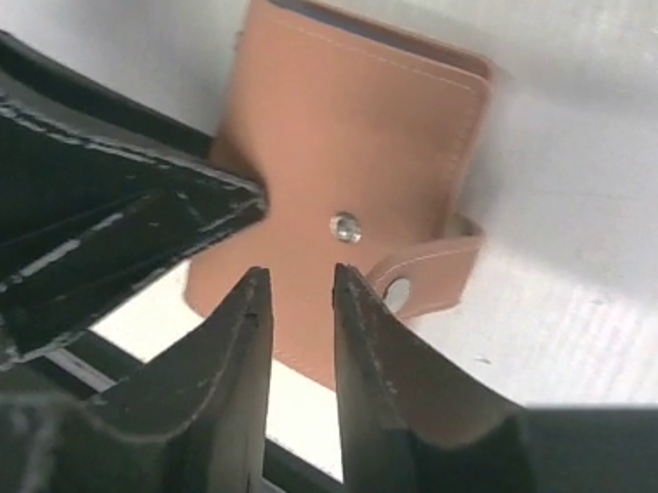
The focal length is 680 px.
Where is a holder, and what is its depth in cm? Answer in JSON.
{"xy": [350, 131], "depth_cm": 17.7}
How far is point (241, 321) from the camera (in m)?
0.108
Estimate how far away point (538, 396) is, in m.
0.190
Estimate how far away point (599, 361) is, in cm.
17.8
